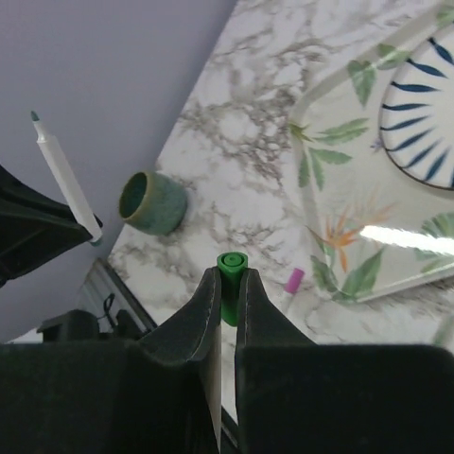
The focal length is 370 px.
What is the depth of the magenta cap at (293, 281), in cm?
43.9
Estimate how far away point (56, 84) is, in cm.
65.6
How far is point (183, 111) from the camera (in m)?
0.780
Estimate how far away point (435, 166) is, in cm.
36.0
